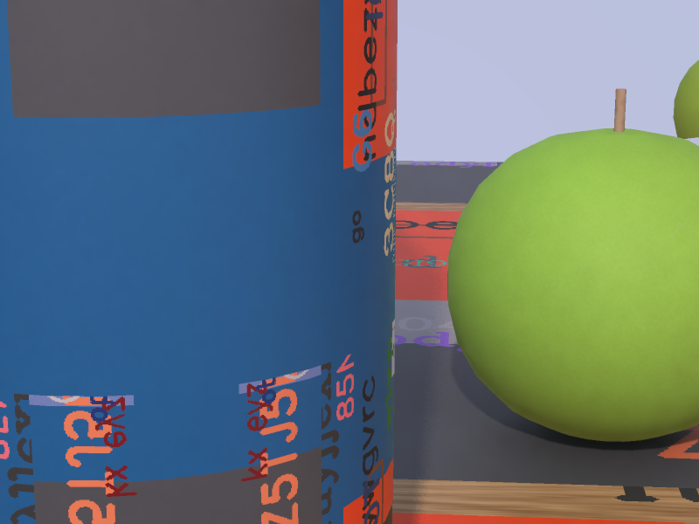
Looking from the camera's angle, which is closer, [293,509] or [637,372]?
[293,509]

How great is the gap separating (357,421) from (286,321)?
21 millimetres

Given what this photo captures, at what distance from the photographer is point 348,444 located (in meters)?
0.18

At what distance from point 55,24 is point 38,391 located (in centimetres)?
4.3

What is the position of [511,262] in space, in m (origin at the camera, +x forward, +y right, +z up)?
(0.310, 0.037, 0.000)

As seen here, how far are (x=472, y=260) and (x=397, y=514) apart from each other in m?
0.06

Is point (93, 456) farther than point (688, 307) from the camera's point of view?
No

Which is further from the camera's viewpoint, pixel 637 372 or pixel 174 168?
pixel 637 372

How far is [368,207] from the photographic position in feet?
0.58

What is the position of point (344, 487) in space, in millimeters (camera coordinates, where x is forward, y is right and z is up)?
(181, -1, -30)

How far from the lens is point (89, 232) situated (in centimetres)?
15.7

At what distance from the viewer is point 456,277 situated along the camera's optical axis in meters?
0.33

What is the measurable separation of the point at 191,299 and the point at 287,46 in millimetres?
32

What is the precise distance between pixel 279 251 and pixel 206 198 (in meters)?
0.01

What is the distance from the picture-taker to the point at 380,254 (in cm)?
18.3

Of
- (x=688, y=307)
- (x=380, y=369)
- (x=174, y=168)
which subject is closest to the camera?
(x=174, y=168)

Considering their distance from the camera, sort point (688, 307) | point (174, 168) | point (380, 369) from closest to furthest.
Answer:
point (174, 168) < point (380, 369) < point (688, 307)

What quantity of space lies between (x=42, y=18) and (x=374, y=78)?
1.74 inches

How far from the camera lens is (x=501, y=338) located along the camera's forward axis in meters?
0.31

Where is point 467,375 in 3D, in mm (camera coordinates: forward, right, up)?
(387, 33, -32)

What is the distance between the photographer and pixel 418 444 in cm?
33.5

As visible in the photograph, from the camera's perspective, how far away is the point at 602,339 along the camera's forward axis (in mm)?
301

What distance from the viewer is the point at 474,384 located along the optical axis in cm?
37.9
